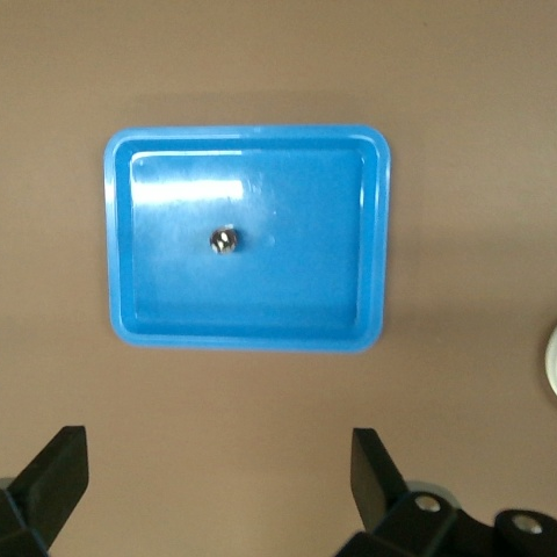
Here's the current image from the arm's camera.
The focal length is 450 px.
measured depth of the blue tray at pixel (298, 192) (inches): 21.5
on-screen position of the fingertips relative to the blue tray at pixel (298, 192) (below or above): below
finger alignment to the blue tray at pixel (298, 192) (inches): right 2.8, then up 5.5
